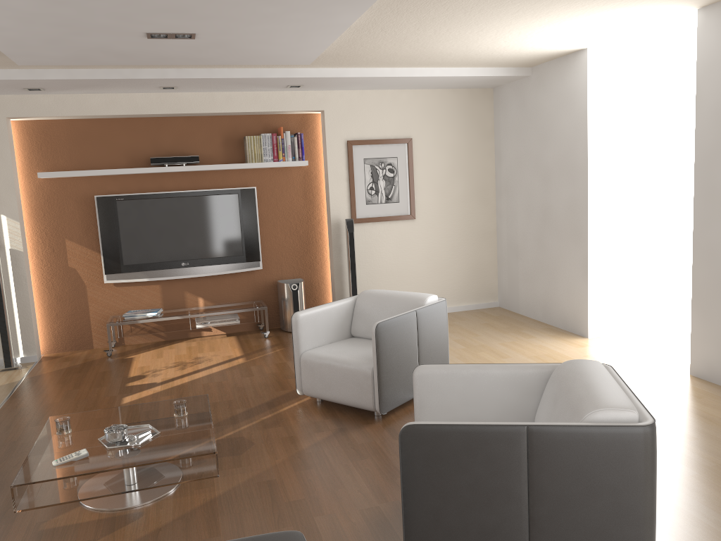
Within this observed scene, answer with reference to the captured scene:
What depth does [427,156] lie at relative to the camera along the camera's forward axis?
692 centimetres

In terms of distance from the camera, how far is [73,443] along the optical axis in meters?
3.21

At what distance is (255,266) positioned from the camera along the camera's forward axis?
671 cm

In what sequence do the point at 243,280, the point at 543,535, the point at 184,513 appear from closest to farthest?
the point at 543,535
the point at 184,513
the point at 243,280

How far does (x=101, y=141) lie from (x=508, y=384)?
4976 millimetres

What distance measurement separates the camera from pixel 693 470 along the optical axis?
3.19 meters

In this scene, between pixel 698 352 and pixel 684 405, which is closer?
pixel 684 405

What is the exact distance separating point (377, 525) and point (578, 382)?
1116 mm

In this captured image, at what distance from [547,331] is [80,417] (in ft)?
14.0

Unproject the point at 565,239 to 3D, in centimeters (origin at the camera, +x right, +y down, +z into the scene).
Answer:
(197, -29, 598)

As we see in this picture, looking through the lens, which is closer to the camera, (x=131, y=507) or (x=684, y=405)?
(x=131, y=507)

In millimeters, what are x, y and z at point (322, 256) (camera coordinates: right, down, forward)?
(-421, -154, 6986)

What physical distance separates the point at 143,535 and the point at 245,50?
3.17m

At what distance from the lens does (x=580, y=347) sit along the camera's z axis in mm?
5500

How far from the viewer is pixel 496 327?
640cm

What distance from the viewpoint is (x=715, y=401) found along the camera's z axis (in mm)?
4086

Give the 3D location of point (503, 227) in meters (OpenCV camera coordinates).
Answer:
(1.63, -0.49, 7.12)

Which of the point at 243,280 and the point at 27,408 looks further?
the point at 243,280

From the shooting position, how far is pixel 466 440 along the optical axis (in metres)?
2.27

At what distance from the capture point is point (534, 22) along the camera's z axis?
4411 millimetres

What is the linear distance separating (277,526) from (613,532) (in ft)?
4.79

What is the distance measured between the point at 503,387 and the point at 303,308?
3949mm

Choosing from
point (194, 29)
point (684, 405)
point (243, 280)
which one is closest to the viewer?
point (194, 29)
